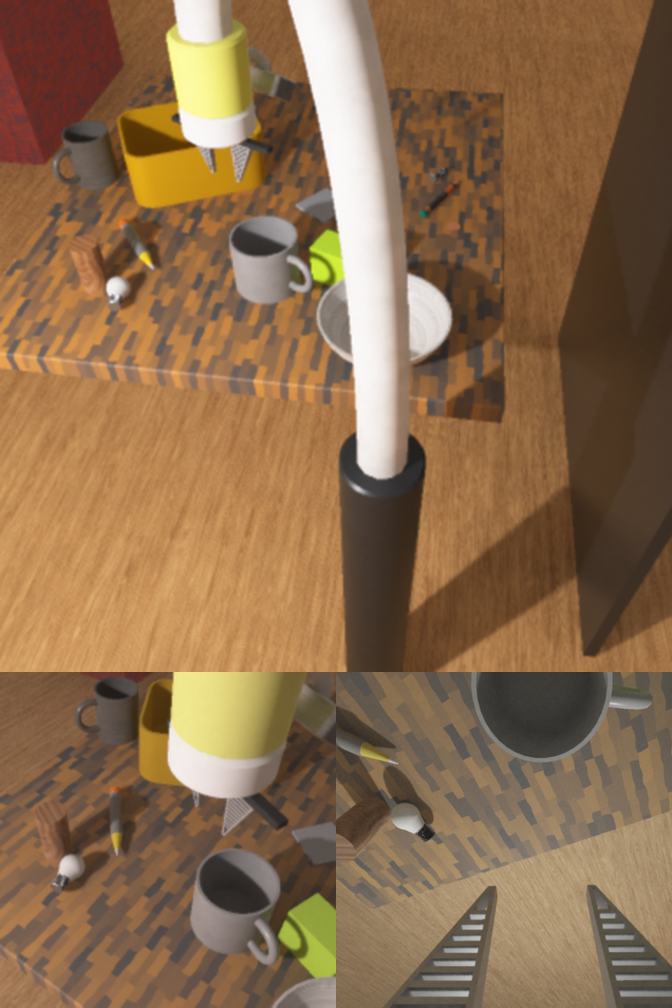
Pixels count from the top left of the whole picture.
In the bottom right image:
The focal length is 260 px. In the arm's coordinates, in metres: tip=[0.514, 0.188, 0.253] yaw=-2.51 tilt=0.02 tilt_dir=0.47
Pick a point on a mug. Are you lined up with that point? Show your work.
Mug: pixel (548, 709)
Spot straight below the gripper: (542, 743)
Error right in the image ≈ 0.005 m
Error up in the image ≈ 0.029 m
Image right, in the arm's axes = (cos(yaw), sin(yaw)) = (cos(-2.51), sin(-2.51)) = (-0.807, -0.590)
Image up, in the arm's axes = (-sin(yaw), cos(yaw)) = (0.590, -0.807)
Move = error right · image right + error up · image up = 0.005 · (-0.807, -0.590) + 0.029 · (0.590, -0.807) = (0.013, -0.026) m
Target = tip + move = (0.514, 0.188) + (0.013, -0.026) = (0.527, 0.162) m
Distance to move = √(0.013² + (-0.026)²) = 0.029 m
Lined up (within 0.02 m)? 0.029 ≥ 0.02, so no
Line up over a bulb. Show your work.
Bulb: pixel (411, 821)
Spot straight below the gripper: (542, 743)
Error right in the image ≈ -0.142 m
Error up in the image ≈ -0.072 m
Image right, in the arm's axes = (cos(yaw), sin(yaw)) = (cos(-2.51), sin(-2.51)) = (-0.807, -0.590)
Image up, in the arm's axes = (-sin(yaw), cos(yaw)) = (0.590, -0.807)
Move = error right · image right + error up · image up = -0.142 · (-0.807, -0.590) + (-0.072) · (0.590, -0.807) = (0.072, 0.142) m
Target = tip + move = (0.514, 0.188) + (0.072, 0.142) = (0.586, 0.330) m
Distance to move = √(0.072² + 0.142²) = 0.159 m
Lined up already (within 0.02 m)? 0.159 ≥ 0.02, so no
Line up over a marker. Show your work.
Marker: pixel (345, 740)
Spot straight below the gripper: (542, 743)
Error right in the image ≈ -0.183 m
Error up in the image ≈ 0.010 m
Image right, in the arm's axes = (cos(yaw), sin(yaw)) = (cos(-2.51), sin(-2.51)) = (-0.807, -0.590)
Image up, in the arm's axes = (-sin(yaw), cos(yaw)) = (0.590, -0.807)
Move = error right · image right + error up · image up = -0.183 · (-0.807, -0.590) + 0.010 · (0.590, -0.807) = (0.154, 0.100) m
Target = tip + move = (0.514, 0.188) + (0.154, 0.100) = (0.668, 0.288) m
Distance to move = √(0.154² + 0.100²) = 0.184 m
Lined up already (within 0.02 m)? 0.184 ≥ 0.02, so no
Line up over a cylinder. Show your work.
Cylinder: pixel (354, 829)
Spot straight below the gripper: (542, 743)
Error right in the image ≈ -0.179 m
Error up in the image ≈ -0.061 m
Image right, in the arm's axes = (cos(yaw), sin(yaw)) = (cos(-2.51), sin(-2.51)) = (-0.807, -0.590)
Image up, in the arm's axes = (-sin(yaw), cos(yaw)) = (0.590, -0.807)
Move = error right · image right + error up · image up = -0.179 · (-0.807, -0.590) + (-0.061) · (0.590, -0.807) = (0.108, 0.155) m
Target = tip + move = (0.514, 0.188) + (0.108, 0.155) = (0.622, 0.343) m
Distance to move = √(0.108² + 0.155²) = 0.189 m
Lined up already (within 0.02 m)? 0.189 ≥ 0.02, so no
